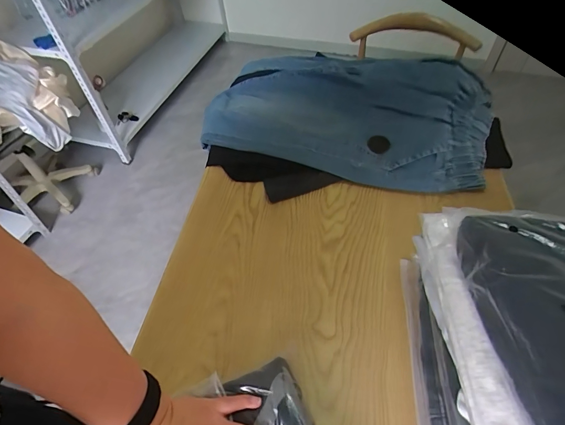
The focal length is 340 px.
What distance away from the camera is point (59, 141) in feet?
4.579

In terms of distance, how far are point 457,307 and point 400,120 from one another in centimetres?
50.3

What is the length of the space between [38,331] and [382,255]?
1.569 ft

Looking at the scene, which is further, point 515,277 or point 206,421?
point 206,421

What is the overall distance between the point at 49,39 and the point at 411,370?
5.382 feet

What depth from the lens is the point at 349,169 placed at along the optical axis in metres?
0.675

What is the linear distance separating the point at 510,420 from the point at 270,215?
440 millimetres

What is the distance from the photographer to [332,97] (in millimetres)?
766

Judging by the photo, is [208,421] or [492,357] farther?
[208,421]

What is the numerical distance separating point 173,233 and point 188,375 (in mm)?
1073

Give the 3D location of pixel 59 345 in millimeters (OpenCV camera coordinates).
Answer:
(-169, 101, 256)

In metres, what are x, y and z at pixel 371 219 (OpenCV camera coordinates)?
(0.163, 0.012, 0.617)

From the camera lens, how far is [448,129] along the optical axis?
703 mm

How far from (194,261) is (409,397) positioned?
37.4cm

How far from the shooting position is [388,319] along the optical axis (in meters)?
0.500

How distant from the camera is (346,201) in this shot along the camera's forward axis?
0.637 metres

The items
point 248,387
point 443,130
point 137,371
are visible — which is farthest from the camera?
point 443,130

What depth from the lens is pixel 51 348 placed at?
25.4cm

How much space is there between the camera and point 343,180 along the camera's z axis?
66.9 cm

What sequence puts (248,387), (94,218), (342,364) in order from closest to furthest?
1. (248,387)
2. (342,364)
3. (94,218)

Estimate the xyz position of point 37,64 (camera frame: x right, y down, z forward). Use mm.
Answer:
(-989, -597, 1362)

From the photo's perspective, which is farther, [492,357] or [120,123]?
[120,123]

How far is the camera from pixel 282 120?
742mm
